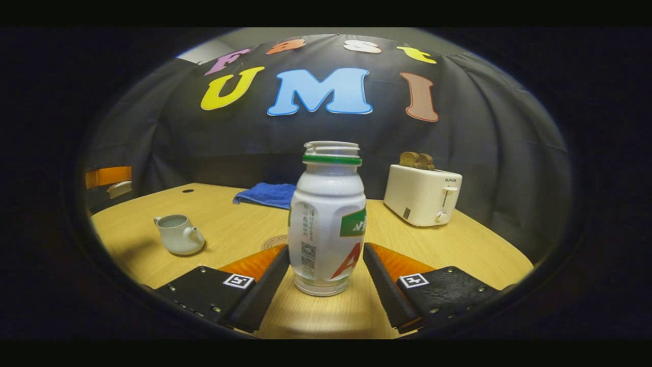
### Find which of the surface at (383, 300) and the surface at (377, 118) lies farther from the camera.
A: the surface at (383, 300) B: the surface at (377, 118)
B: the surface at (377, 118)

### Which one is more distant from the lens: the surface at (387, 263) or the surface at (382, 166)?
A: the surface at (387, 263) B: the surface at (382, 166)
B: the surface at (382, 166)

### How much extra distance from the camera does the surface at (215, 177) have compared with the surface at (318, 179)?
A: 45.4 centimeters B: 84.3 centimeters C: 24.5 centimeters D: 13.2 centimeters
A: 45.4 centimeters

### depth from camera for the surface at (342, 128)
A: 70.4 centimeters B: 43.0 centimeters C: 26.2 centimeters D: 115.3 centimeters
B: 43.0 centimeters

